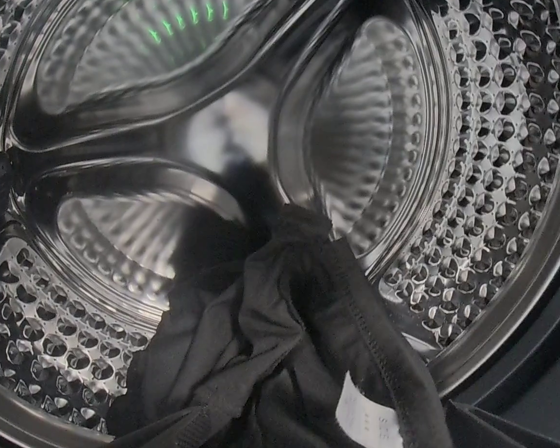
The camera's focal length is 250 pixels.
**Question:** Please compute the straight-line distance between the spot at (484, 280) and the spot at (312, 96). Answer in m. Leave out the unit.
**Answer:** 0.235

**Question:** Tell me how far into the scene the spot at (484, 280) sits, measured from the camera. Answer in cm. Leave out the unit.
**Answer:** 18.0

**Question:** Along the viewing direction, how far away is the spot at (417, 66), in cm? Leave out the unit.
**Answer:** 24.6

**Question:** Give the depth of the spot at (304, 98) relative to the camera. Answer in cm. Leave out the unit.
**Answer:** 22.9

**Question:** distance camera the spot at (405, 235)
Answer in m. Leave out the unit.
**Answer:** 0.313

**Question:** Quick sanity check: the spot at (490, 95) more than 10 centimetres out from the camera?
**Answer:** yes

